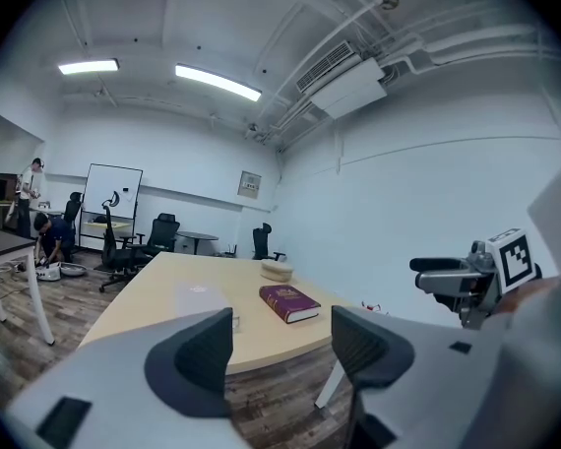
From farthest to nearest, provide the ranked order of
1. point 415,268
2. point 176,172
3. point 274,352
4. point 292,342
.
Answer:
point 176,172
point 292,342
point 274,352
point 415,268

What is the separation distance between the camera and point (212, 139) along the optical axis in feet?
8.94

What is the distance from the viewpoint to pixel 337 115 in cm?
181.2

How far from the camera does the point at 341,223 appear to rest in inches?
71.66

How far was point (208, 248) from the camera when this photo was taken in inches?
113.67

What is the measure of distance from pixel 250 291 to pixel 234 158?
10.015 feet

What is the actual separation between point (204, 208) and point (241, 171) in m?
1.10

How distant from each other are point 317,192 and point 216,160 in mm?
2124

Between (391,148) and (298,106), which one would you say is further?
(298,106)

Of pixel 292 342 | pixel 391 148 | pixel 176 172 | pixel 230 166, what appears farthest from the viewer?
pixel 230 166

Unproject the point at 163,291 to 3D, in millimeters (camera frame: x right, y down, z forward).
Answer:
(-436, 244, 436)

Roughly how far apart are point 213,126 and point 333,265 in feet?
10.94

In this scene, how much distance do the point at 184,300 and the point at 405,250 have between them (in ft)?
5.31

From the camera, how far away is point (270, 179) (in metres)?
3.41

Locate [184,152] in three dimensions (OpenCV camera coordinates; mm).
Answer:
(-1872, -1448, 2493)

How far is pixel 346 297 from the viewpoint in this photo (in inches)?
59.92

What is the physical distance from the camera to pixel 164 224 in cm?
229.6

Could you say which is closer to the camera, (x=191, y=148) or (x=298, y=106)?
(x=298, y=106)

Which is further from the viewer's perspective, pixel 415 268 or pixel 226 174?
pixel 226 174

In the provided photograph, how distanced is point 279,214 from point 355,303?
2.26 m

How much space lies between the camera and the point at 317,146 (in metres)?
2.48

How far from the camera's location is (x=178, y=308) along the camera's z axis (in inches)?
12.64

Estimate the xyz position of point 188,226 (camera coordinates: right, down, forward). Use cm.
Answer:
(-183.5, 2.8, 269.2)
